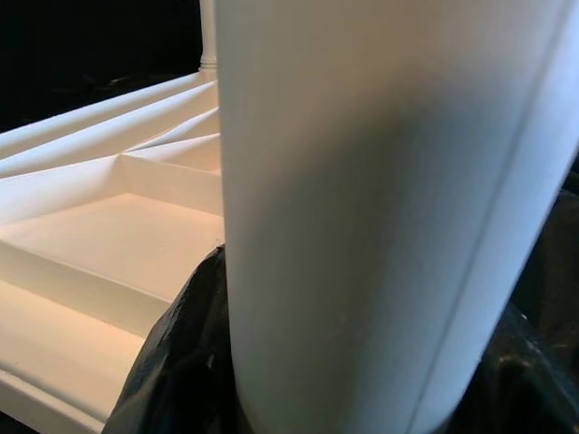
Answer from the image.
Under 4 centimetres from the camera, point (x=209, y=322)? Reply YES or NO.
NO
What's the distance from my viewpoint to point (x=125, y=226) in centimetres? Leave out the unit.
23.2
I'm checking: point (x=414, y=425) further than 3 centimetres from the camera? Reply YES or NO.
YES
What's the depth to point (x=206, y=75) in centimetres? Leave out the unit.
50.4
I'd like the distance from the camera to point (x=52, y=215). Answer in centimetres. Leave out the unit.
24.1
